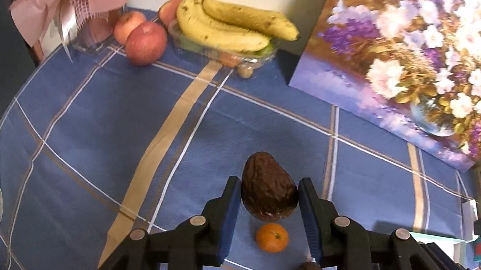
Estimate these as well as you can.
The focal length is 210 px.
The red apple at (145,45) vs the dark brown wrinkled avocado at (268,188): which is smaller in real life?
the dark brown wrinkled avocado
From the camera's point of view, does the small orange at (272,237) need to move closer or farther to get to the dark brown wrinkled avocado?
closer
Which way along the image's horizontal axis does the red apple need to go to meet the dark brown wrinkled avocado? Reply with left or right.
right
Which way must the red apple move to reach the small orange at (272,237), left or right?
right
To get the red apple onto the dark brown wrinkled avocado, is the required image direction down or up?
down
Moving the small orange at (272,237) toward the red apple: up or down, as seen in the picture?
up
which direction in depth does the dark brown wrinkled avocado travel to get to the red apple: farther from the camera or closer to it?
farther
